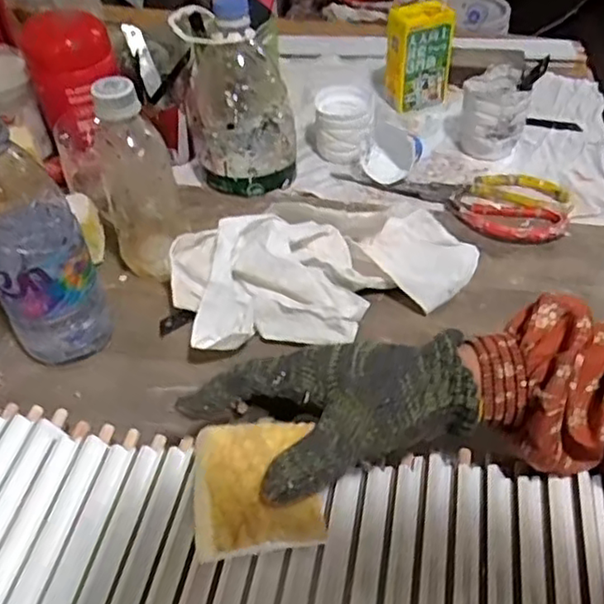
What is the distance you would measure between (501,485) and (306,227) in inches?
10.37

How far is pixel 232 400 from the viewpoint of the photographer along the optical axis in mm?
368

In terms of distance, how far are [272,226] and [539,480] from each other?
0.905 feet

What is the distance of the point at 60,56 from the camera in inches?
25.01

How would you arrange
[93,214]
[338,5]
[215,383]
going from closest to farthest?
1. [215,383]
2. [93,214]
3. [338,5]

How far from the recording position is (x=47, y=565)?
358 mm

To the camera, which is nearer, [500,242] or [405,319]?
[405,319]

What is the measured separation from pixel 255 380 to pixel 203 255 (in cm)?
21.8

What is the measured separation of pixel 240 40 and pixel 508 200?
290mm

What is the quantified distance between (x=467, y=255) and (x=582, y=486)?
0.23 meters

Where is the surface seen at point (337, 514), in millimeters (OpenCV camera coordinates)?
(20, 122, 365)

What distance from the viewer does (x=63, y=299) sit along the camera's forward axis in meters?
0.46

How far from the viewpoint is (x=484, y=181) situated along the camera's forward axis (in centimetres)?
65.8

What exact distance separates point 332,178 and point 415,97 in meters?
0.17

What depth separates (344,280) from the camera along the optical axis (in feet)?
1.74

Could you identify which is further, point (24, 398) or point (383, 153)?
point (383, 153)

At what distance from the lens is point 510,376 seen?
347mm

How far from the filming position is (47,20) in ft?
2.05

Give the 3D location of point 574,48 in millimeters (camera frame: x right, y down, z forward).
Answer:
(360, -334, 854)

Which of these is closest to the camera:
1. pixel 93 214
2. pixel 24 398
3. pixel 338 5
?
pixel 24 398

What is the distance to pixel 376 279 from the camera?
1.765 feet

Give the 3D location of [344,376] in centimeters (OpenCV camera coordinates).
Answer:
(2.3, 4.0, 34.2)

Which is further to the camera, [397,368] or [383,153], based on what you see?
[383,153]
